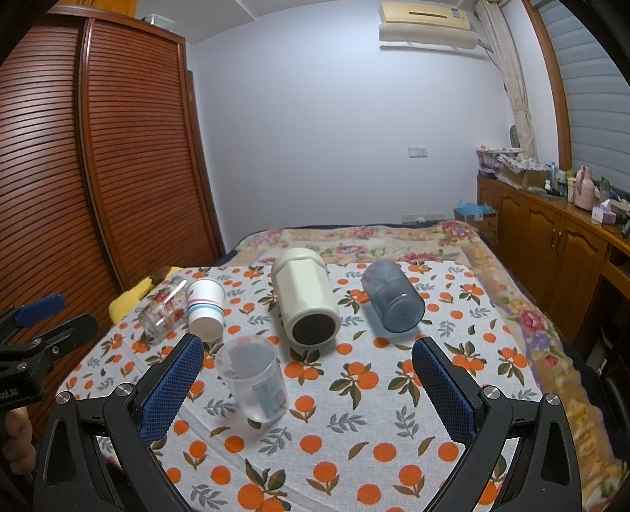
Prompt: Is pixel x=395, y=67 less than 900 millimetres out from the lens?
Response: no

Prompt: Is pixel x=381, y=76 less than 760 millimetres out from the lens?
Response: no

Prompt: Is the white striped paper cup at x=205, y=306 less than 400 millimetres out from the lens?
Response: yes

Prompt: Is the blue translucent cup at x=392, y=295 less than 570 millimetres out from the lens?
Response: yes

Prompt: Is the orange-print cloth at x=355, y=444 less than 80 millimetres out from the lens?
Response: no

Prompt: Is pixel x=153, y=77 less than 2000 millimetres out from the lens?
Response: yes

